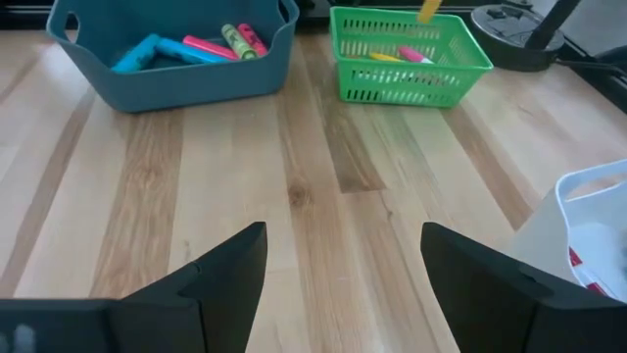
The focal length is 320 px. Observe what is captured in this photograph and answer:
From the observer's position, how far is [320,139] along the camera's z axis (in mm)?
298

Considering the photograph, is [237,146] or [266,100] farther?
[266,100]

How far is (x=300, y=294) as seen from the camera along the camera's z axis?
0.674 feet

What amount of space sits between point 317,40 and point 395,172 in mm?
229

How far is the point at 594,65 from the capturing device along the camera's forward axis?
38.2cm

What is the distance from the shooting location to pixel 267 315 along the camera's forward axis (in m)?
0.196

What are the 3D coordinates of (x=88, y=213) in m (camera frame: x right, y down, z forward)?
(-0.166, 0.026, 0.231)

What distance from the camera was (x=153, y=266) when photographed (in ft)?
0.689

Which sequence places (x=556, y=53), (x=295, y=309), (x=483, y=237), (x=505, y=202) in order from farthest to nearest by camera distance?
(x=556, y=53)
(x=505, y=202)
(x=483, y=237)
(x=295, y=309)

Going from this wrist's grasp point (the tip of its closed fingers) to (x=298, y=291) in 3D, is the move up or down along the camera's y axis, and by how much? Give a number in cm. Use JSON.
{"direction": "down", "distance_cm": 5.6}

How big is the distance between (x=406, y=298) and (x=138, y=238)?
0.617ft

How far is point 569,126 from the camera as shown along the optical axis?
34.0 centimetres

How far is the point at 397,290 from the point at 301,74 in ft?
0.845

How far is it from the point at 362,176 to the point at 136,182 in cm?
18.5

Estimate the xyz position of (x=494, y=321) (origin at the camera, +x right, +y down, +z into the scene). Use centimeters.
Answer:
(4.0, 3.2, 7.0)

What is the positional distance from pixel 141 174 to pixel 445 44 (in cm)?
35.5

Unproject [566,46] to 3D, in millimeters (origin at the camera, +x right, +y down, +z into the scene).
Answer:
(335, -174, 416)

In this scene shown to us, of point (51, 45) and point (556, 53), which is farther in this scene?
point (556, 53)

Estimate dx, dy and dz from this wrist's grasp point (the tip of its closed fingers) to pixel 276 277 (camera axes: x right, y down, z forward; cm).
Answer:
(-3.6, 4.8, 10.2)

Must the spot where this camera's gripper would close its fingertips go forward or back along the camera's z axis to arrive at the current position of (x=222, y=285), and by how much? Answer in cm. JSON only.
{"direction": "back", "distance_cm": 4.1}

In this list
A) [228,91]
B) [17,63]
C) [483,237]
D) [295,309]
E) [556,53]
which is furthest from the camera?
[556,53]

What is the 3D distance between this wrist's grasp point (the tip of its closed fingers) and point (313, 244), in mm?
124

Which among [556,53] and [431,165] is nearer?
[431,165]

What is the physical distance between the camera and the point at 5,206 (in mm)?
229

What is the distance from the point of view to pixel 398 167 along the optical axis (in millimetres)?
284

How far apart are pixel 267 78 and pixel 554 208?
25.2 centimetres

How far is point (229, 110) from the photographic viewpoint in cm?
31.5
